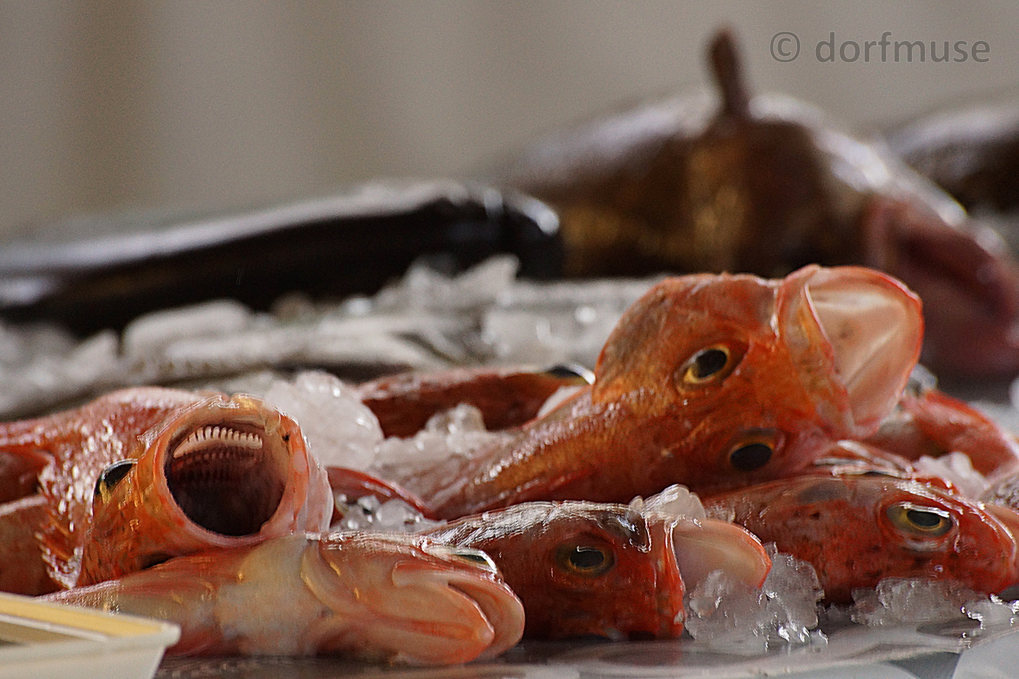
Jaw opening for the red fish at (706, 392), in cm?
6.9
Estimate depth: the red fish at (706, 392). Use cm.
55.7
